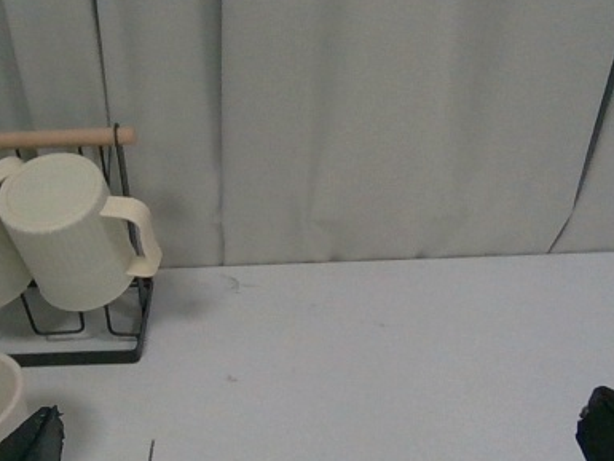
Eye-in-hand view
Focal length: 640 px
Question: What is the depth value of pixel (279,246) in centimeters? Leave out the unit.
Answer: 63.4

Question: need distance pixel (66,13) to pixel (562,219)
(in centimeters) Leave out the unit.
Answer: 48.7

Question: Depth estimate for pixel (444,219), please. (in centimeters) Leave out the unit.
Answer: 63.2

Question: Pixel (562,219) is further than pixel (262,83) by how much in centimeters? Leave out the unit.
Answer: 11.6

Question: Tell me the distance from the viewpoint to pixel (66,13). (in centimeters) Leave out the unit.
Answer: 47.9

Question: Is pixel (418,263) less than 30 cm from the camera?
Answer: No.

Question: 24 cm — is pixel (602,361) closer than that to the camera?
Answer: No.

